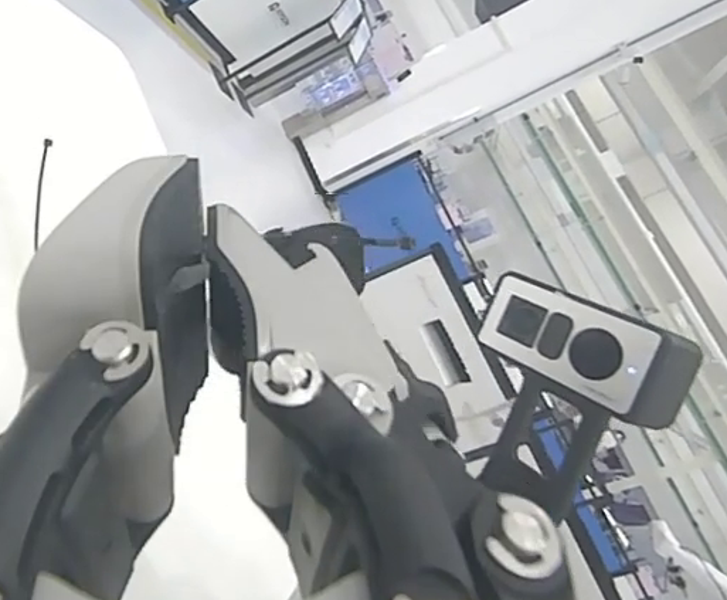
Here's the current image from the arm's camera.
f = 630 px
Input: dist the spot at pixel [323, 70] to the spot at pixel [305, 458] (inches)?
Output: 140.7 in
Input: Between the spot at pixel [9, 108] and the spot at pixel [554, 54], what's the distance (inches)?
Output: 110.7 in
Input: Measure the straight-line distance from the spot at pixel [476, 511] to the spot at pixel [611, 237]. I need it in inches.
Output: 192.7 in
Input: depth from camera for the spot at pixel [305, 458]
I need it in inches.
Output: 3.4 in
